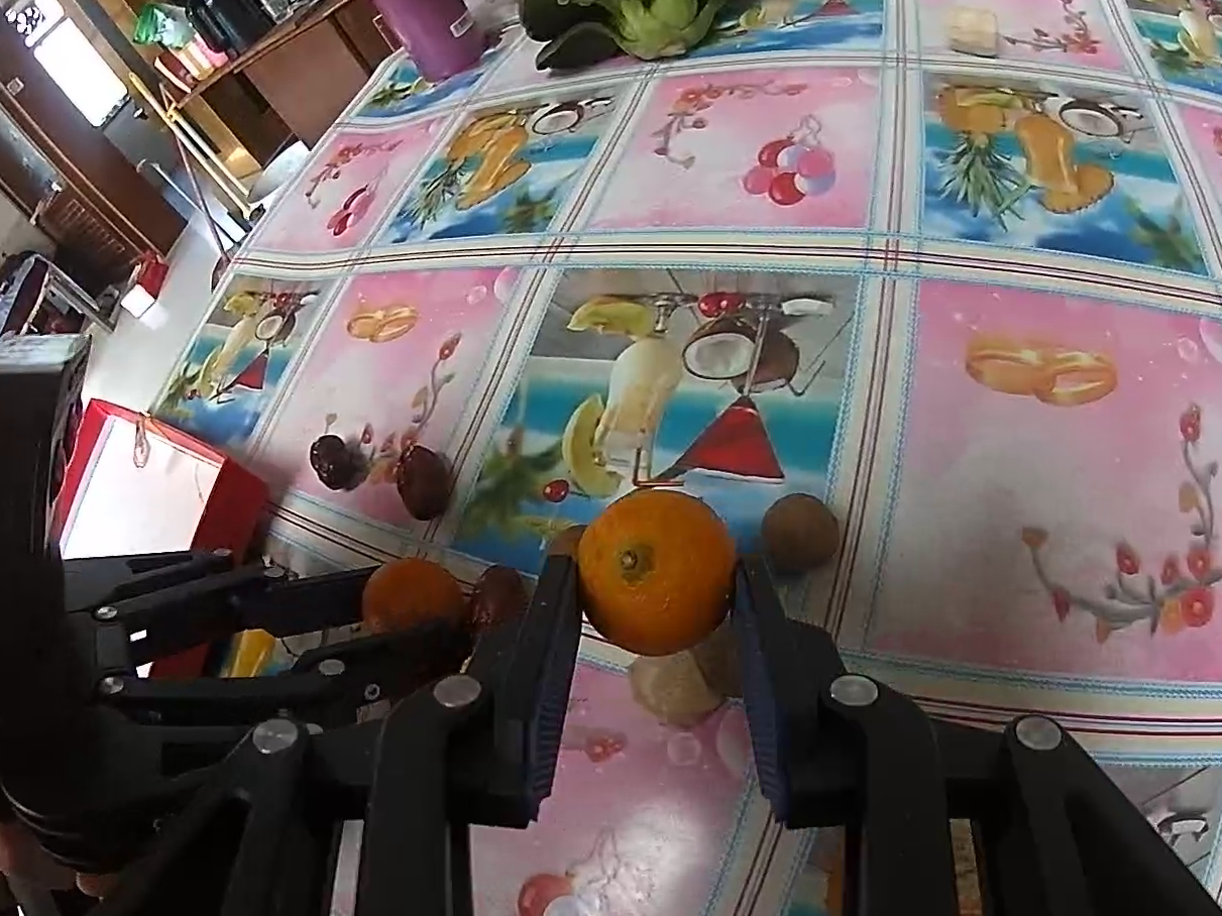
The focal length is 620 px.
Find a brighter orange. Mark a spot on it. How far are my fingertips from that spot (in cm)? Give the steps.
Where the fingertips would meet: pixel (660, 582), depth ≈ 12.9 cm
Brighter orange: pixel (658, 573), depth ≈ 10.8 cm
Ahead = object depth − fingertip depth = 10.8 − 12.9 = -2.1 cm
Right of the fingertips ≈ -0.1 cm
Down from the fingertips ≈ -0.8 cm
Total distance = √(ahead² + right² + down²) = √((-2.1)² + (-0.1)² + (-0.8)²) = 2.2 cm
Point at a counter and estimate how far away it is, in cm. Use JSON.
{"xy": [1016, 214], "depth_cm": 20.3}
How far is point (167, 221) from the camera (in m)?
2.702
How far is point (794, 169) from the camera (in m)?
0.249
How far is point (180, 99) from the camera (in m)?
1.348
